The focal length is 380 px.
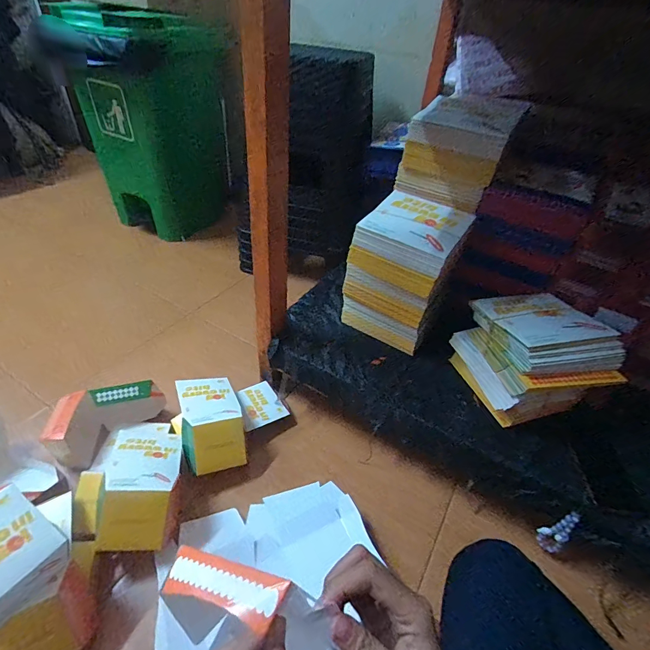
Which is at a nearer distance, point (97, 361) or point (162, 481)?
point (162, 481)

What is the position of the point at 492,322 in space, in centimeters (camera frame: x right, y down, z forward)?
(28.8, -0.5, 64.6)

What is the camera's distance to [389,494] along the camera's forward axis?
2.278 feet

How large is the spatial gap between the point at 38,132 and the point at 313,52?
167.1cm

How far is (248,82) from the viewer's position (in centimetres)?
49.8

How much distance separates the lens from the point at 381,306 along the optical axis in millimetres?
766

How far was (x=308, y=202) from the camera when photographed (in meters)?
1.14

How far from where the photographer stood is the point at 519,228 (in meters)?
0.70

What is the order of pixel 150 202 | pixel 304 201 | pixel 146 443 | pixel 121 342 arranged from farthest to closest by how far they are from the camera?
pixel 150 202 → pixel 304 201 → pixel 121 342 → pixel 146 443

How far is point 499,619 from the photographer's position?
548mm

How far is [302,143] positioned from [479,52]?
1.607 feet

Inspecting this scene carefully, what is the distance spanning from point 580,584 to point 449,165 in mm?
758

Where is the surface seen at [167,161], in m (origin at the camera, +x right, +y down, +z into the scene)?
(-0.503, -0.524, 1.204)

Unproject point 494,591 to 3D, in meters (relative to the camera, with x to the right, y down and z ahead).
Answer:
(0.253, 0.398, 0.562)

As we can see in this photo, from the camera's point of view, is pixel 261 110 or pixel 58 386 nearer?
pixel 261 110

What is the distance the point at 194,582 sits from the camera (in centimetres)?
28.2

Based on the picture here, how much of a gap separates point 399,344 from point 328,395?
7.12 inches

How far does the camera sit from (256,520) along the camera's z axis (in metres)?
0.64

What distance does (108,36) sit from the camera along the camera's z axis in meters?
0.98

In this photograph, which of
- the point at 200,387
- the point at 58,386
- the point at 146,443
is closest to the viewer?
the point at 146,443

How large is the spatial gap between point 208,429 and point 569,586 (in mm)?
658

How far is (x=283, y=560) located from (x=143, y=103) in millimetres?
1219

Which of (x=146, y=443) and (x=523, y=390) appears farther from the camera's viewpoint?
(x=146, y=443)
